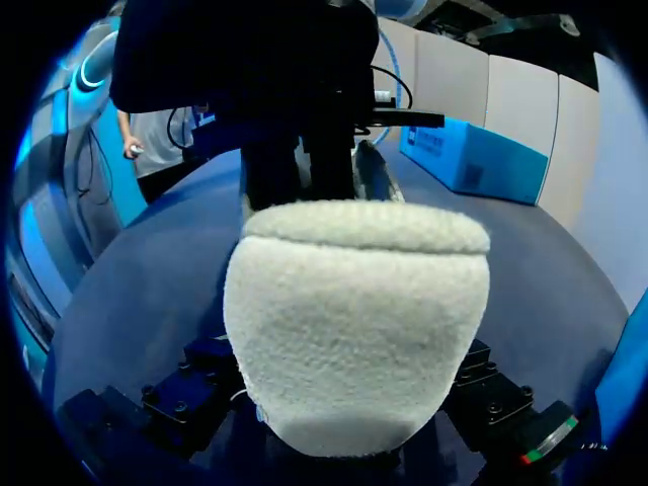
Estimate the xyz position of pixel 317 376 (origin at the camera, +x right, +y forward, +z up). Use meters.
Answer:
(-0.005, 0.046, -0.032)

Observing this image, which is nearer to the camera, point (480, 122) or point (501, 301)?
point (501, 301)

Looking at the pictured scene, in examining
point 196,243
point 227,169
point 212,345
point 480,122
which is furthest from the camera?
point 480,122

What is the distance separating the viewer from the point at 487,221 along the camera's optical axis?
28.0cm

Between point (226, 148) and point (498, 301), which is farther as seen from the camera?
point (498, 301)

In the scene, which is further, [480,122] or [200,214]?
[480,122]

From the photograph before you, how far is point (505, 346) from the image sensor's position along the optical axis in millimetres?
119

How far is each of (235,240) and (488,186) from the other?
0.465 meters

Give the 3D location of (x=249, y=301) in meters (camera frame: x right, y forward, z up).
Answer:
(-0.021, 0.046, -0.012)

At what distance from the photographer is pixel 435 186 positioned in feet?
1.249

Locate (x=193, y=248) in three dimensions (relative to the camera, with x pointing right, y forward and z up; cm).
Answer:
(-17.1, 21.1, 0.1)

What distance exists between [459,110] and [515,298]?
85.84 inches

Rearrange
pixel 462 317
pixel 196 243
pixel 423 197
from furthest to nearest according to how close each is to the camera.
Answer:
pixel 423 197, pixel 196 243, pixel 462 317

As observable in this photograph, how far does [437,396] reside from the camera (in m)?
0.048

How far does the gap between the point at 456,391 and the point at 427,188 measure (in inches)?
14.81

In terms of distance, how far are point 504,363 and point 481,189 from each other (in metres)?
0.366

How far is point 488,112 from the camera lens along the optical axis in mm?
1447

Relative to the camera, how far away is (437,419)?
86 mm

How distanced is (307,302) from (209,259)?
201 millimetres

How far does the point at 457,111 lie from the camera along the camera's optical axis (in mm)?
1513

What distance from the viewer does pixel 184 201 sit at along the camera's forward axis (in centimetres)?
32.2

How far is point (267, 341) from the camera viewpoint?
46 mm
